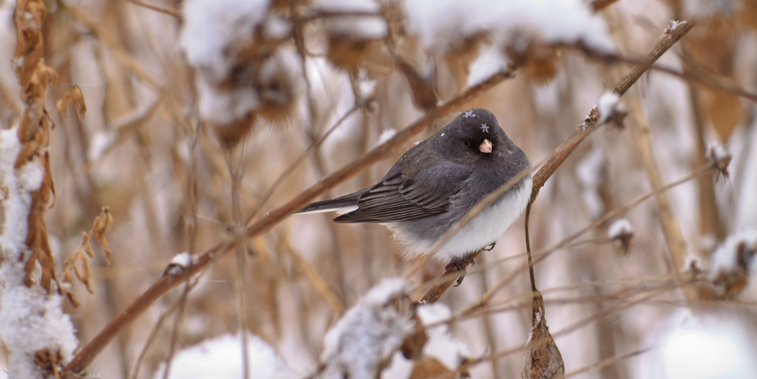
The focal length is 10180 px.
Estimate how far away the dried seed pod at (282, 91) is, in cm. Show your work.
Edge pixels: (279, 47), (279, 126)
Real span ~ 3.8 cm
Span in the image = 126 - 47 = 79 px
Depth = focal length * real span / span in the image = 10180 * 3.8 / 79 = 489.7 cm
